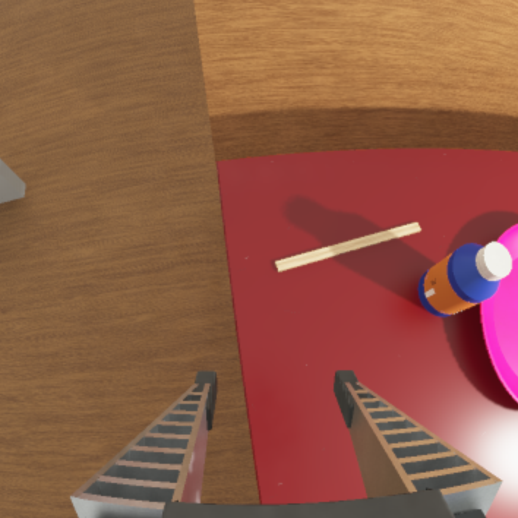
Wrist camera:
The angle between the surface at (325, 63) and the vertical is 0 deg.
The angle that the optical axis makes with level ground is 71 deg.
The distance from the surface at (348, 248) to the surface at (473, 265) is 132 millimetres.
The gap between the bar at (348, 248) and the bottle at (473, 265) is 44 millimetres.
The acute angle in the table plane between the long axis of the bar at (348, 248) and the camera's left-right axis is 17 deg.
